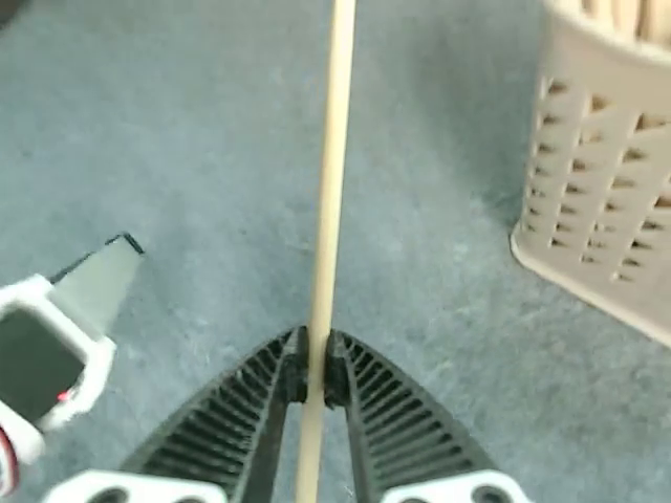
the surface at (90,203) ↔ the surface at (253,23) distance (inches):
8.4
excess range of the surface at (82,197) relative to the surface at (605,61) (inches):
9.4
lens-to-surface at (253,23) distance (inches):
16.9
